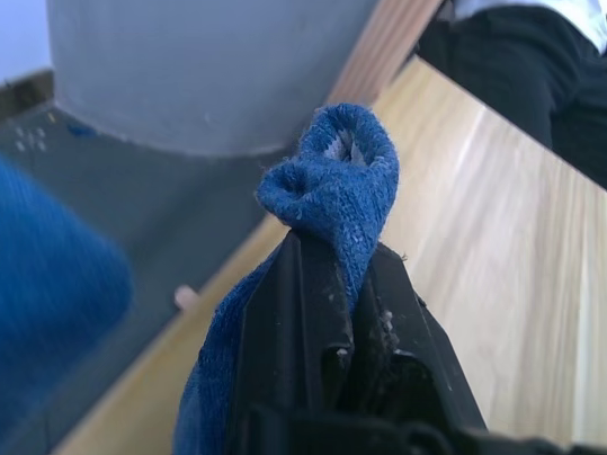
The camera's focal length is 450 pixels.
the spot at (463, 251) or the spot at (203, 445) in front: The spot at (203, 445)
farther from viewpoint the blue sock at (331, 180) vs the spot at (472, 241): The spot at (472, 241)
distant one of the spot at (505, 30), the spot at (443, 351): The spot at (505, 30)
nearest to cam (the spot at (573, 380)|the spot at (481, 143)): The spot at (573, 380)
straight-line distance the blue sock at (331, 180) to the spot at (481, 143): 14 inches
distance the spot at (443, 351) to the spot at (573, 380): 10 inches
